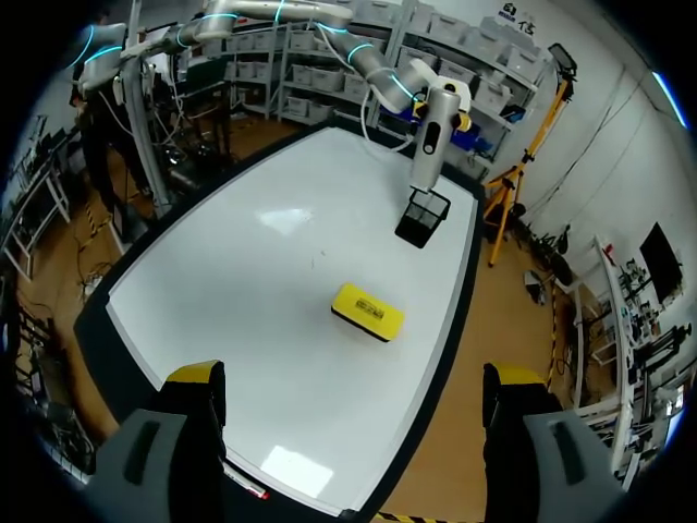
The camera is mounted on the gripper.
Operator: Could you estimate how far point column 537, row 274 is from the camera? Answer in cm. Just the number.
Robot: 181.6
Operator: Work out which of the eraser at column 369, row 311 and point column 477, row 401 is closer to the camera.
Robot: eraser at column 369, row 311
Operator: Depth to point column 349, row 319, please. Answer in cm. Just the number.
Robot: 34.1
